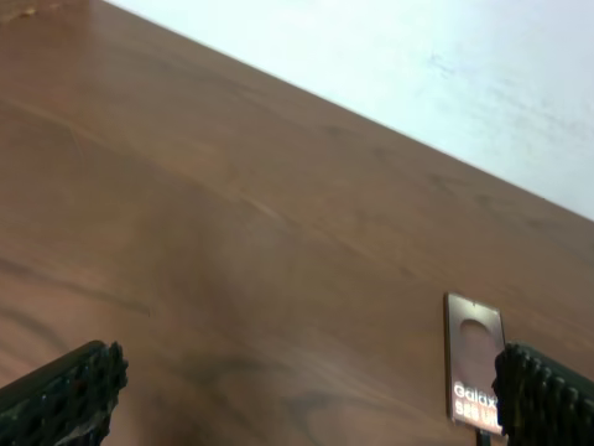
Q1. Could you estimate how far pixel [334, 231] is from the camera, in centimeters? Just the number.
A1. 53.4

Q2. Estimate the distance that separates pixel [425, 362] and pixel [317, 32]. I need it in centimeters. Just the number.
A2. 55.8

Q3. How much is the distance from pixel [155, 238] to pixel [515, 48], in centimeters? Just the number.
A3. 61.3

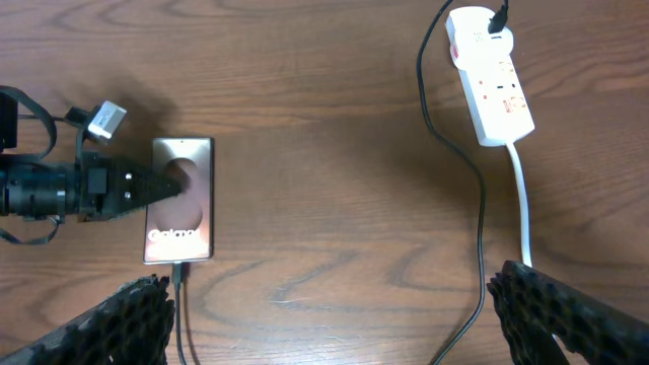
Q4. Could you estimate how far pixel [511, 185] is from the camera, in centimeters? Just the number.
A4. 40.1

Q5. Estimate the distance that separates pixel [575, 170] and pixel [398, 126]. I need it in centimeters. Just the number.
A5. 22.2

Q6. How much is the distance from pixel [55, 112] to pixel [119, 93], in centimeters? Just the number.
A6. 10.2

